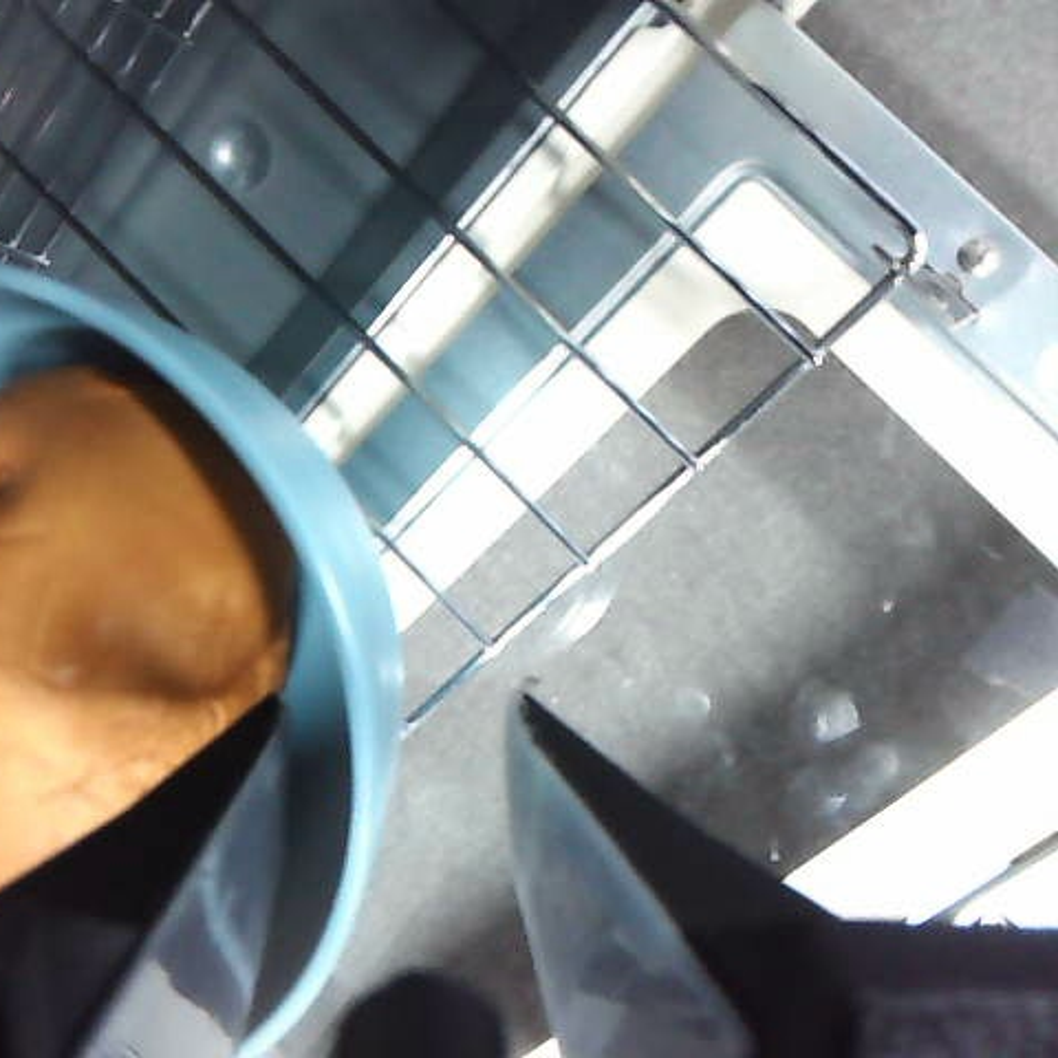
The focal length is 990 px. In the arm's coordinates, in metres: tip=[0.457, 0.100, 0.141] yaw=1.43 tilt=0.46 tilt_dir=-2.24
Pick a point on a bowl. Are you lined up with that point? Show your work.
Bowl: at (349, 598)
Spot straight below the gripper: (407, 717)
Error right in the picture ≈ -0.004 m
Error up in the picture ≈ 0.019 m
Picture right, in the arm's axes = (cos(yaw), sin(yaw)) = (cos(1.43), sin(1.43)) = (0.140, 0.990)
Picture up, in the arm's axes = (-sin(yaw), cos(yaw)) = (-0.990, 0.140)
Move = error right × picture right + error up × picture up = -0.004 × (0.140, 0.990) + 0.019 × (-0.990, 0.140) = (-0.019, -0.001) m
Target = tip + move = (0.457, 0.100) + (-0.019, -0.001) = (0.438, 0.099) m
Length of the move = √((-0.019)² + (-0.001)²) = 0.019 m
Lined up (within 0.02 m)? 0.019 < 0.02, so yes
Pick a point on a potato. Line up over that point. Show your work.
Potato: at (62, 640)
Spot straight below the gripper: (407, 717)
Error right in the picture ≈ -0.040 m
Error up in the picture ≈ 0.011 m
Picture right, in the arm's axes = (cos(yaw), sin(yaw)) = (cos(1.43), sin(1.43)) = (0.140, 0.990)
Picture up, in the arm's axes = (-sin(yaw), cos(yaw)) = (-0.990, 0.140)
Move = error right × picture right + error up × picture up = -0.040 × (0.140, 0.990) + 0.011 × (-0.990, 0.140) = (-0.016, -0.038) m
Target = tip + move = (0.457, 0.100) + (-0.016, -0.038) = (0.441, 0.062) m
Length of the move = √((-0.016)² + (-0.038)²) = 0.041 m
Lined up before moving (within 0.02 m)? 0.041 ≥ 0.02, so no
